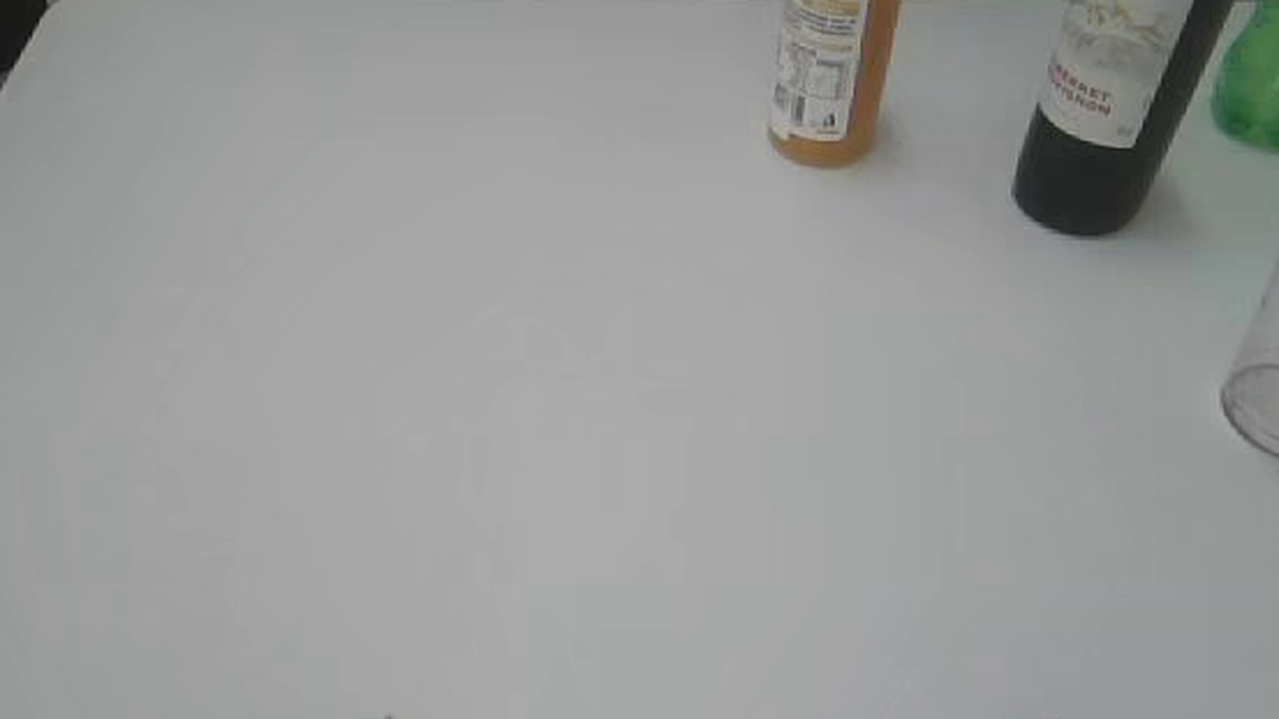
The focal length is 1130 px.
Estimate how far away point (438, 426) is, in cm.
43.2
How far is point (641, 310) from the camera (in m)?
0.483
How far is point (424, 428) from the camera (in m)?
0.431
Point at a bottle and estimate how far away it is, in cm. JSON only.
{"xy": [1132, 49], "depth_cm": 44.4}
